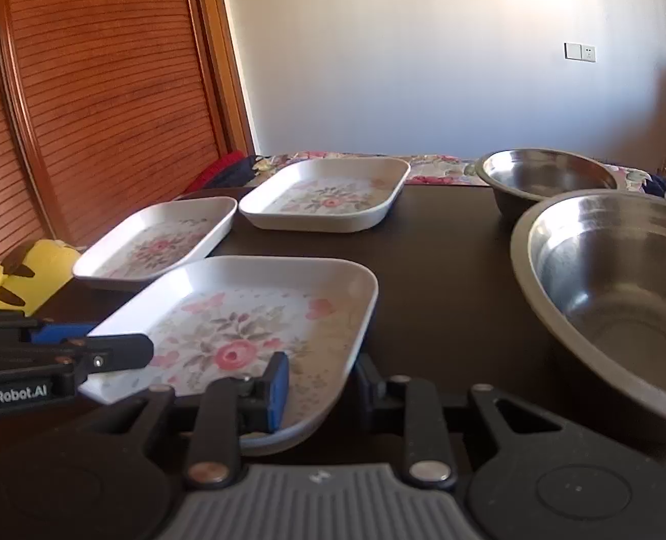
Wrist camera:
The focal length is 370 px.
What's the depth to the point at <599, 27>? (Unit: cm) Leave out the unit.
121.6
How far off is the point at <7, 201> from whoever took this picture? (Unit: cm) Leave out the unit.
58.1
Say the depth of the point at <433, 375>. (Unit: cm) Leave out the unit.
17.4
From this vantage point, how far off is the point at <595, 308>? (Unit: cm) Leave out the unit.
18.3
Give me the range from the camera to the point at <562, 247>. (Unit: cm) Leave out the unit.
17.6
